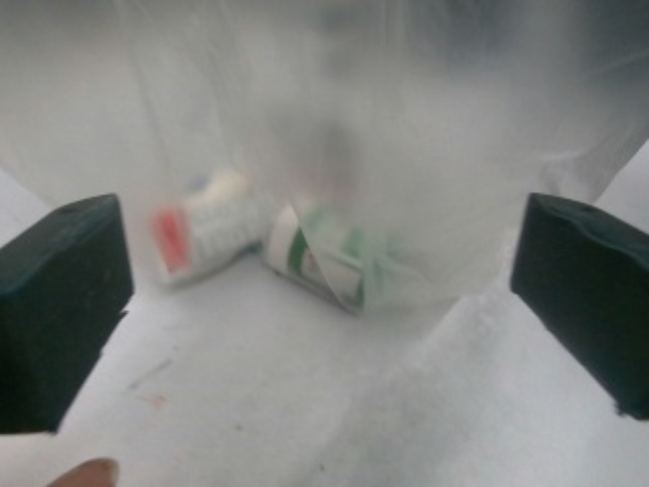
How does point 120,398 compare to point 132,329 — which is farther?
point 132,329

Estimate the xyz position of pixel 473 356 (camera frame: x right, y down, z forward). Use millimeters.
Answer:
(72, 55, 217)

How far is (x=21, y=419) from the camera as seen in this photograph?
6.2 cm

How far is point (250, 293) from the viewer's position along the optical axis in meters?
0.227

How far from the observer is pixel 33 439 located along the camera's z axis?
0.549ft

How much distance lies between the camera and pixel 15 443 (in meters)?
0.165

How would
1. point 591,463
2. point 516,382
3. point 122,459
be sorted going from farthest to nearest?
point 516,382 → point 591,463 → point 122,459

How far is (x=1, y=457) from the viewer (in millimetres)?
161

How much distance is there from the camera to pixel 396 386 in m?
0.201

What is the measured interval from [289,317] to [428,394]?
0.074 metres

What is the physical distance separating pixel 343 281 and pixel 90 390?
0.415 ft

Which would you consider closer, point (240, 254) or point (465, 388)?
point (465, 388)

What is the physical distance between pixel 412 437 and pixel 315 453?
0.042 meters

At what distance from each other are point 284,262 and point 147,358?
3.21 inches

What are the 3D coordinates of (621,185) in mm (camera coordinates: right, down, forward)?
(221, -43, 338)

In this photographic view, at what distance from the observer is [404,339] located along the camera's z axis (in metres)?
0.218

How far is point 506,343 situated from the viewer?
22.4cm
